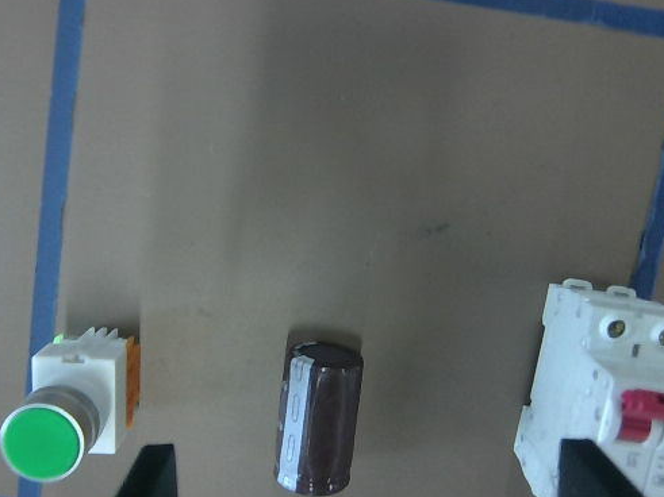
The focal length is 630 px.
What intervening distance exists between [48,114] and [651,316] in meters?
0.23

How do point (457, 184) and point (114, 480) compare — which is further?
point (114, 480)

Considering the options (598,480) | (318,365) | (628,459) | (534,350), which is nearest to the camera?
(598,480)

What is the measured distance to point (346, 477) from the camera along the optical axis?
0.799 feet

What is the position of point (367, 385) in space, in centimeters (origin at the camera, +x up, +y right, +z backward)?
(-5.7, 1.4, -26.2)

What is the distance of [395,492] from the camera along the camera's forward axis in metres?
0.27

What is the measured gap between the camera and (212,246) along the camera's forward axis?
0.25 m

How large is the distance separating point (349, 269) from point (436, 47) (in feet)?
0.30

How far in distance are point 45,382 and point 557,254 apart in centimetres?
20.0

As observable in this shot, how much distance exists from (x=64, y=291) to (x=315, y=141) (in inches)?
4.68

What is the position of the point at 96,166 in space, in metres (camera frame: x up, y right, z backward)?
(0.032, -0.093, -0.244)

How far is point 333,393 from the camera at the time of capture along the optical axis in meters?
0.23

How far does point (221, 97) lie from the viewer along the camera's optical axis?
0.24 m

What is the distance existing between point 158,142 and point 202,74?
0.103 feet

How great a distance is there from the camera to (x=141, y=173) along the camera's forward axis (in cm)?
24.4

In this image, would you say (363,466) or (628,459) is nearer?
(628,459)

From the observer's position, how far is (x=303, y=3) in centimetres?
23.3

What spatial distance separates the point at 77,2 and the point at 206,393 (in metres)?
0.16

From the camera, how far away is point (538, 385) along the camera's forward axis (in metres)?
0.25

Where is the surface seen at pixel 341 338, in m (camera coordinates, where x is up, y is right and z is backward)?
(-0.037, 0.004, -0.258)

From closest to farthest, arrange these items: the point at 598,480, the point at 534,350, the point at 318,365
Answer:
the point at 598,480 → the point at 318,365 → the point at 534,350

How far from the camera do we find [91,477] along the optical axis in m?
0.27

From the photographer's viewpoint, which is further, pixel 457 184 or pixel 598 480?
pixel 457 184
